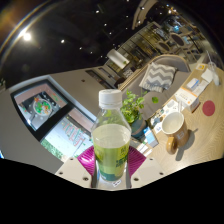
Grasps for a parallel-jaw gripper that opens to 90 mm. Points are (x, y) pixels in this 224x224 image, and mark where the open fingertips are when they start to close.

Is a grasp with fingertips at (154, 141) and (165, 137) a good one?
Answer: No

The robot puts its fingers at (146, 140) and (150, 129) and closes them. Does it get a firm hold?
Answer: No

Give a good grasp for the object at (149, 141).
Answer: [[146, 143], [158, 134]]

